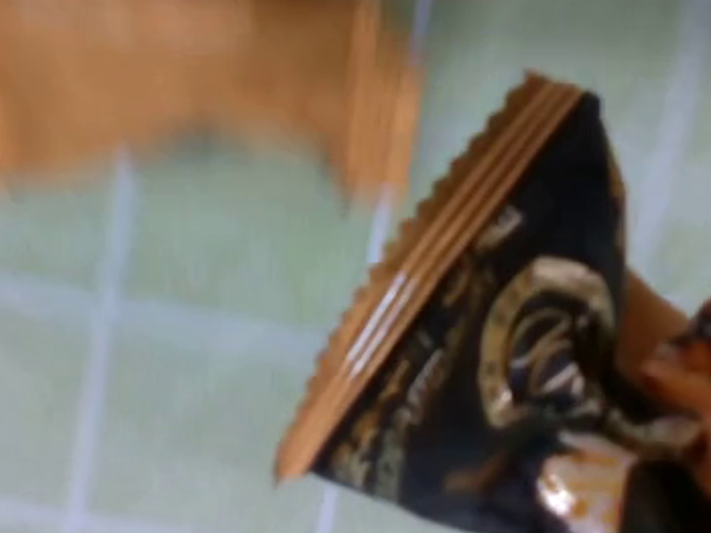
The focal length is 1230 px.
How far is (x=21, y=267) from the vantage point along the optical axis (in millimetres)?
251

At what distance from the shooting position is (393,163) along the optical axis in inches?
9.71

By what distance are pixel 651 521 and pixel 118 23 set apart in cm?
14.3

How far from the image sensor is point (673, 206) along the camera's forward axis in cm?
26.2

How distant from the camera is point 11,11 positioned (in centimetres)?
21.4

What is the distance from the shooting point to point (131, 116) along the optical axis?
0.230m

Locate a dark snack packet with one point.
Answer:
(512, 361)

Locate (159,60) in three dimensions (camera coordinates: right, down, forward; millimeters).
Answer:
(-36, -38, 222)

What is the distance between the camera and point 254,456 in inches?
10.26

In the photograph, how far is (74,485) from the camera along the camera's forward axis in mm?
258

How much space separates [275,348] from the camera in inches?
10.17

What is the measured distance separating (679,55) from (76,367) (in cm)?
13.9

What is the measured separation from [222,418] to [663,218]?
100 mm

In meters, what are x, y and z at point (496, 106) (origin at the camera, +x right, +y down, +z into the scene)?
(0.029, -0.033, 0.255)

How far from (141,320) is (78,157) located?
38 mm
